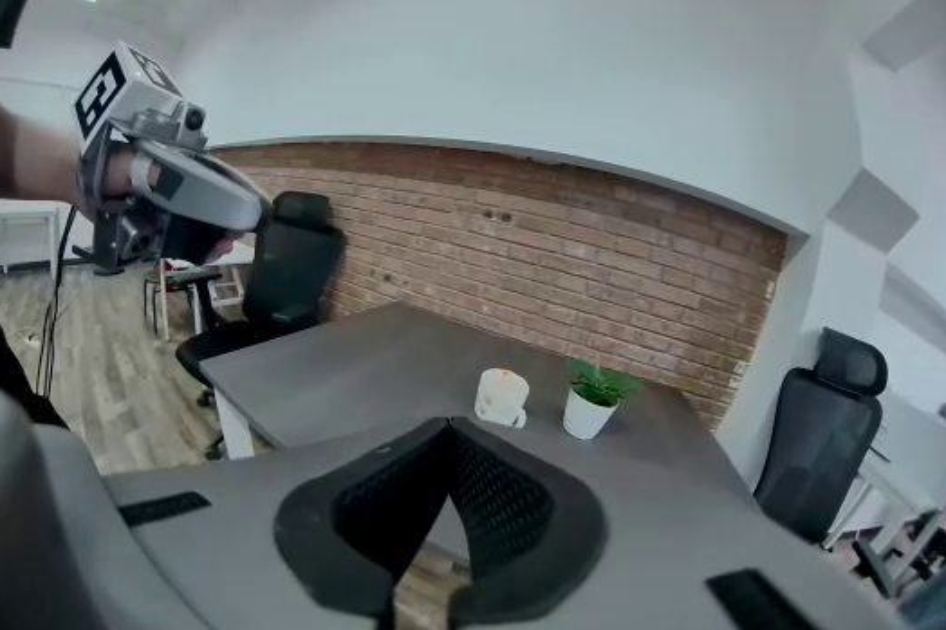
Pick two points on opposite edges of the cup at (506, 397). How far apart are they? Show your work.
True size: about 9.6 cm
Edges: (477, 392), (525, 401)
Size in the image = sqrt((525 - 477)^2 + (401 - 392)^2) = 49 px
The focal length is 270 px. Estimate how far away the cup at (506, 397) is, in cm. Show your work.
Distance = focal length * true size / size in the image = 270 * 9.6 / 49 = 52.9 cm
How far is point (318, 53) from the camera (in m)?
1.068
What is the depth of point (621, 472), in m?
0.428
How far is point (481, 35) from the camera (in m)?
0.796
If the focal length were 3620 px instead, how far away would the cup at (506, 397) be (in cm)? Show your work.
Distance = focal length * true size / size in the image = 3620 * 9.6 / 49 = 709.2 cm
